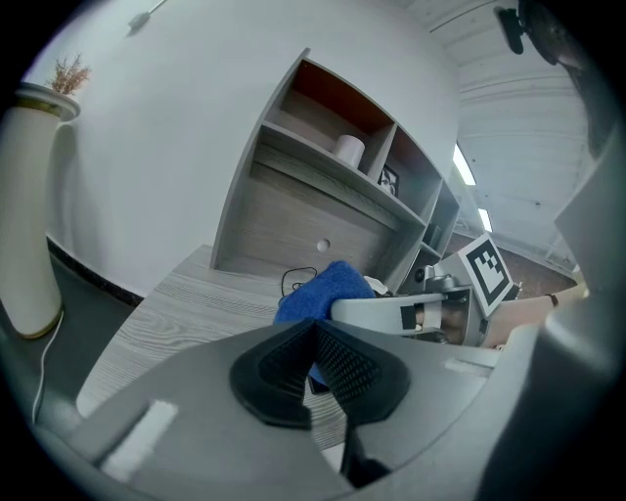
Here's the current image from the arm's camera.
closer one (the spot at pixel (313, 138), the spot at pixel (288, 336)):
spot at pixel (288, 336)
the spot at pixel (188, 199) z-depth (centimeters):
34.9
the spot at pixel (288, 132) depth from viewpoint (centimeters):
26.1
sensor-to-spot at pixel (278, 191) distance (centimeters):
42.1
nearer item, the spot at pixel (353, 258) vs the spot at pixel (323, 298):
spot at pixel (323, 298)
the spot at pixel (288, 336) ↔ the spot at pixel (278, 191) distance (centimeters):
41.7
